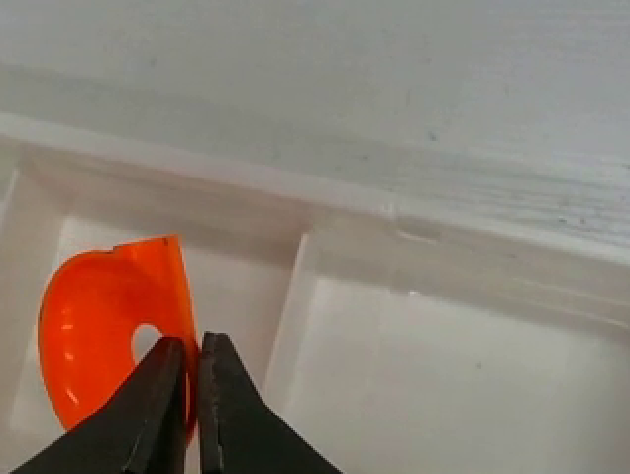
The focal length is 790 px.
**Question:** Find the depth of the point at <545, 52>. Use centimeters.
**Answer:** 25 centimeters

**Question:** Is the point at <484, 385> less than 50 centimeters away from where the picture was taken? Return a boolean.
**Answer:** true

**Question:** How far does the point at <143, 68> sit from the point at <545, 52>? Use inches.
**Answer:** 5 inches

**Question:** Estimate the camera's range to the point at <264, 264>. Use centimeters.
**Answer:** 24 centimeters

